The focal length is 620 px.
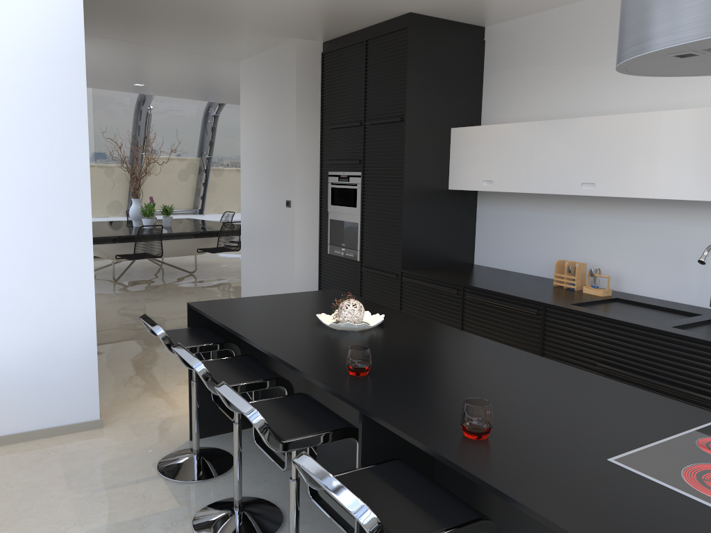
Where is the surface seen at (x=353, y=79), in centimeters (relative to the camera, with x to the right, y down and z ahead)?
(-2, -169, 557)

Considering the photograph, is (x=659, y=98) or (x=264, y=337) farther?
(x=659, y=98)

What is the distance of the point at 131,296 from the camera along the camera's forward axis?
802cm

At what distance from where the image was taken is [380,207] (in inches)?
210

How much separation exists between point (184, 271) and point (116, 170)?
3.17m

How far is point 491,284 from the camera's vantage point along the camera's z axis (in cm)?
446

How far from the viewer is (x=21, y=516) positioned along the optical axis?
2.89 metres

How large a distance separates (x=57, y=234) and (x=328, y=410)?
2236 mm

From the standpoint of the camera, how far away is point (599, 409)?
207 cm

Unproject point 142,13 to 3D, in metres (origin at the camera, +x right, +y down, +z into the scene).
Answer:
(-1.75, -2.08, 5.07)

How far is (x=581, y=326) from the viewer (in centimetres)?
364

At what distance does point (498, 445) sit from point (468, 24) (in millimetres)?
4273

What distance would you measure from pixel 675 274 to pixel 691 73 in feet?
8.06

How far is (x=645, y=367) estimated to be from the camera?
10.8 feet

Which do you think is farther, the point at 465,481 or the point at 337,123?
the point at 337,123

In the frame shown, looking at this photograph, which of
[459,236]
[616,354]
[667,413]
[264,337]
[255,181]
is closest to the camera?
[667,413]

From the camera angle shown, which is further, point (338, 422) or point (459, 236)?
point (459, 236)

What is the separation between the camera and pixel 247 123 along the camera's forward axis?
7041 millimetres

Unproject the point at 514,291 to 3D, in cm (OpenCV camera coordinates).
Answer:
(108, 17, 421)

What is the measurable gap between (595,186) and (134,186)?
24.5ft

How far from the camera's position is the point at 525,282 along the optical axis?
4619 mm

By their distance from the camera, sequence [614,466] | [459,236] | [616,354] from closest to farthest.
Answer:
[614,466] < [616,354] < [459,236]

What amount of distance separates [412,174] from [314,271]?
1741 millimetres
